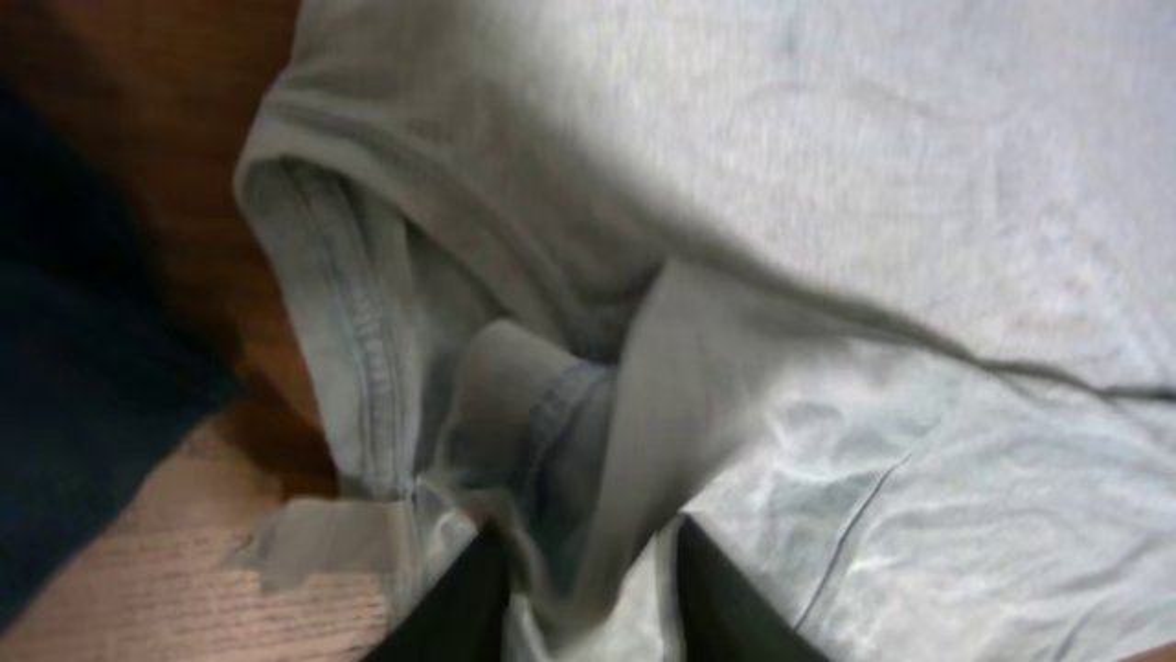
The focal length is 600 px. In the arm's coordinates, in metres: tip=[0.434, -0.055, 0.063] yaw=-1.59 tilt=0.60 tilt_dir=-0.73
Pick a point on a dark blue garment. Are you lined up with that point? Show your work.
Dark blue garment: pixel (113, 383)
Going straight down, the gripper lands at: (486, 457)
Offset right in the picture ≈ -0.075 m
Offset up in the picture ≈ 0.023 m
Picture right, in the arm's axes = (cos(yaw), sin(yaw)) = (cos(-1.59), sin(-1.59)) = (-0.019, -1.000)
Picture up, in the arm's axes = (-sin(yaw), cos(yaw)) = (1.000, -0.019)
Move = offset right × picture right + offset up × picture up = -0.075 × (-0.019, -1.000) + 0.023 × (1.000, -0.019) = (0.024, 0.075) m
Goal = tip + move = (0.434, -0.055) + (0.024, 0.075) = (0.458, 0.020) m
Distance to move = √(0.024² + 0.075²) = 0.079 m
Lined up (within 0.02 m)? 0.079 ≥ 0.02, so no
